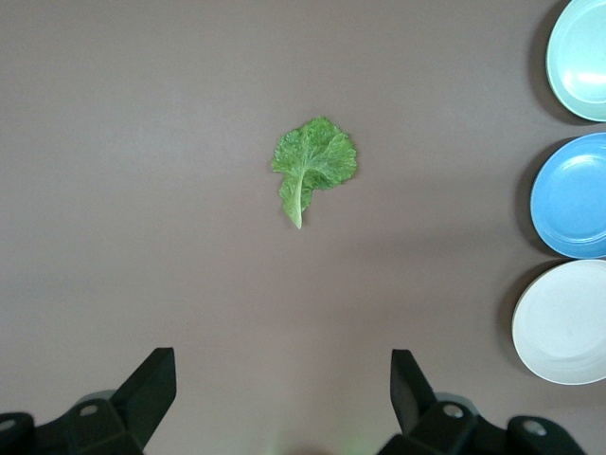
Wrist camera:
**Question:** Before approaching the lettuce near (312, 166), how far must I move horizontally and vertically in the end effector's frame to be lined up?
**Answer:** right: 20 mm and up: 127 mm

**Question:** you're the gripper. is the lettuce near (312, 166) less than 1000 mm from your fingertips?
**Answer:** yes

